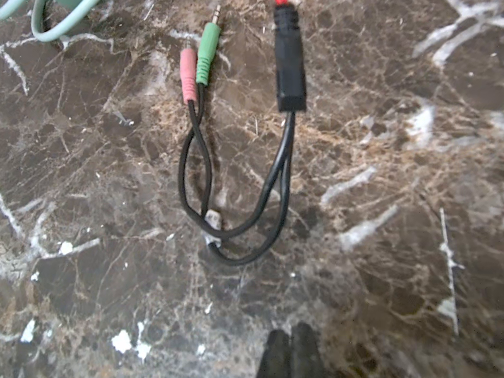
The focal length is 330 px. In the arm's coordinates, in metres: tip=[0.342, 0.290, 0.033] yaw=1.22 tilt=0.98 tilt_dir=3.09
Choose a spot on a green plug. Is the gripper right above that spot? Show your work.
Green plug: pixel (211, 30)
Going straight down, the gripper lands at: (312, 340)
Error right in the picture ≈ -0.049 m
Error up in the picture ≈ 0.141 m
Picture right, in the arm's axes = (cos(yaw), sin(yaw)) = (cos(1.22), sin(1.22)) = (0.344, 0.939)
Picture up, in the arm's axes = (-sin(yaw), cos(yaw)) = (-0.939, 0.344)
Move = error right × picture right + error up × picture up = -0.049 × (0.344, 0.939) + 0.141 × (-0.939, 0.344) = (-0.149, 0.002) m
Target = tip + move = (0.342, 0.290) + (-0.149, 0.002) = (0.193, 0.292) m
Distance to move = √((-0.149)² + 0.002²) = 0.149 m
Lined up (within 0.02 m)? 0.149 ≥ 0.02, so no
